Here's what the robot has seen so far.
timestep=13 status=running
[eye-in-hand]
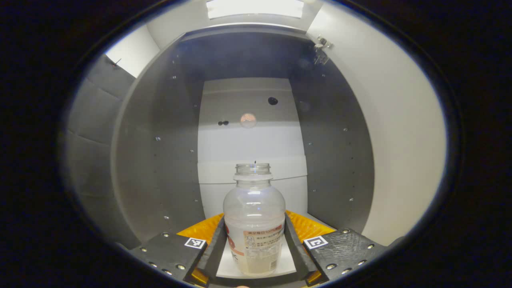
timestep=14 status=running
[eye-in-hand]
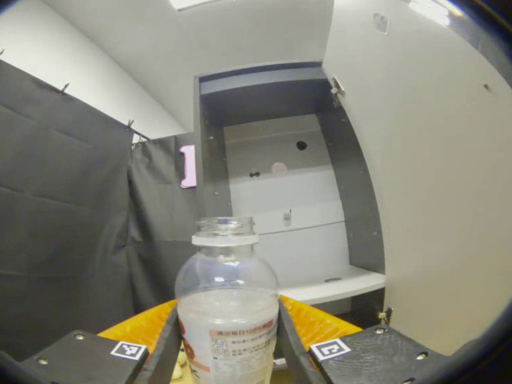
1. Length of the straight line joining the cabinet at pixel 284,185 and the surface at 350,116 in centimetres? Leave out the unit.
36.4
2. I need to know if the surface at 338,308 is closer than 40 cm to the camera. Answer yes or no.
No.
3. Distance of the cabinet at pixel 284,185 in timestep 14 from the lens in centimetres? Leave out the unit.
73.9
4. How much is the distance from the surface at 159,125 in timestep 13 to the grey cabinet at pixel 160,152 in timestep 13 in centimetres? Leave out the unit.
6.0
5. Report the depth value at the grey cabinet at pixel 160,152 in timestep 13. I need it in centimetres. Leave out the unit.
20.0
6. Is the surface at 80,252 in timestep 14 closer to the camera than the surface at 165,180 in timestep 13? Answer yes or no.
No.
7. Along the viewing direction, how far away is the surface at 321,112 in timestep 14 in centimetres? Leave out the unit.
70.8
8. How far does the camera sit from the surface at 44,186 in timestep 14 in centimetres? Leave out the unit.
60.5
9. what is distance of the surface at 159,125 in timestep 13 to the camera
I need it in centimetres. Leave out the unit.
19.9
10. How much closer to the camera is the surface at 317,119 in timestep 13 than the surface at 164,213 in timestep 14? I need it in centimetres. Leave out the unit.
80.4
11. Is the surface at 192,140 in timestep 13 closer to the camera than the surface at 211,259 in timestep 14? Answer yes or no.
No.
